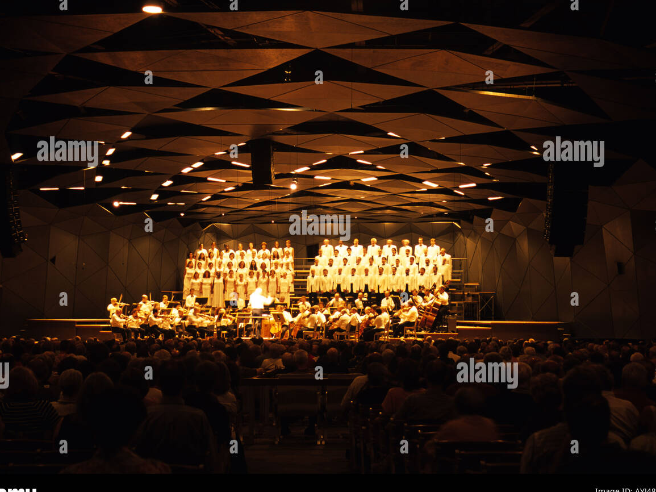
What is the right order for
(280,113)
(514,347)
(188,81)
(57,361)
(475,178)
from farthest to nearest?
(475,178)
(280,113)
(188,81)
(514,347)
(57,361)

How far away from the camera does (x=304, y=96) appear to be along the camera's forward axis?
1594cm

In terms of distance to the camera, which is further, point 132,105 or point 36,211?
point 36,211

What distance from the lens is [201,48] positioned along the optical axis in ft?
41.6

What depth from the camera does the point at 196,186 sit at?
94.2 ft

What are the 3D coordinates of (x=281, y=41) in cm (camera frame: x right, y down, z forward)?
(-96, -419, 1287)

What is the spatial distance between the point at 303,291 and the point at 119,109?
23.2 m

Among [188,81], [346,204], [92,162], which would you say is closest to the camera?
[188,81]

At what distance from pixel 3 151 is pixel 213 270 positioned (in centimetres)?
1403

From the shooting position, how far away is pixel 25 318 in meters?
27.6

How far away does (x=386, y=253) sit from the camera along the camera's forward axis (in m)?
30.9

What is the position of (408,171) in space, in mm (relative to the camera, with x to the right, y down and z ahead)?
(3170, -2934, 24872)

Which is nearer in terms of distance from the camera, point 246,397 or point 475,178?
point 246,397

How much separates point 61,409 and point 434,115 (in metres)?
13.5

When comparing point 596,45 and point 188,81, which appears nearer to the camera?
point 596,45

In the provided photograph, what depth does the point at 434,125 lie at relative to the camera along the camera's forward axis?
1819cm

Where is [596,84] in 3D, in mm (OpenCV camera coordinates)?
(5816, -3493, 13700)

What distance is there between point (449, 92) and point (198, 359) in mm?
11041

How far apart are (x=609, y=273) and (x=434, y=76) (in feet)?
42.7

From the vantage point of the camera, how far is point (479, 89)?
15.7 meters

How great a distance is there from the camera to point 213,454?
447cm

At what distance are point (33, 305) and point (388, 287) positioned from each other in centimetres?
1658

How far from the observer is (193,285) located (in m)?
30.8
